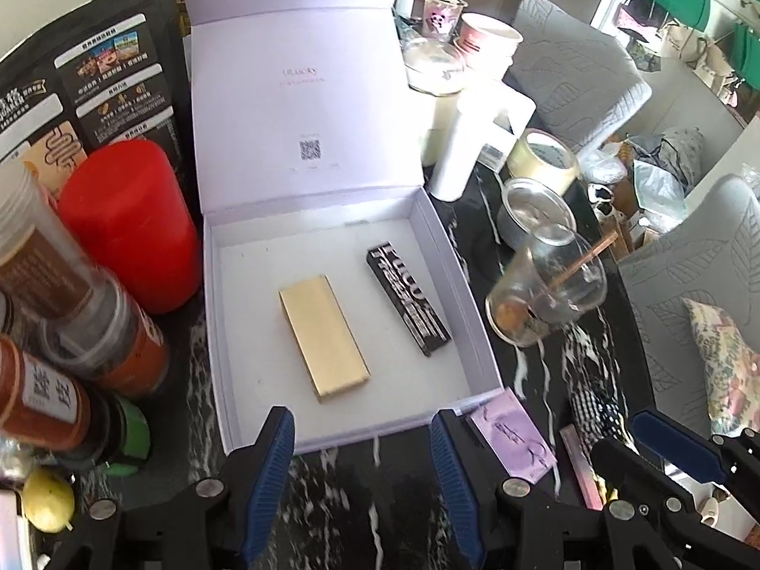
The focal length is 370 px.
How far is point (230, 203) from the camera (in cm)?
32.3
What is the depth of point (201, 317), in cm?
34.2
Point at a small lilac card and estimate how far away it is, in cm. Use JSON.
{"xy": [512, 441], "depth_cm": 30.4}
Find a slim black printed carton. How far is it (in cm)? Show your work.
Position in the image: (407, 299)
Opposite edges: (376, 246), (438, 348)
Size in pixels = sqrt((438 - 376)^2 + (348 - 246)^2) = 119 px
True size ≈ 11.8 cm
Depth = focal length * true size / size in pixels = 370 * 11.8 / 119 = 36.7 cm
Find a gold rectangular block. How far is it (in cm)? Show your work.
Position in the image: (323, 344)
Opposite edges: (298, 346), (348, 326)
Size in pixels = sqrt((348 - 298)^2 + (346 - 326)^2) = 54 px
True size ≈ 4.5 cm
Depth = focal length * true size / size in pixels = 370 * 4.5 / 54 = 30.8 cm
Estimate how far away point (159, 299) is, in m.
0.31
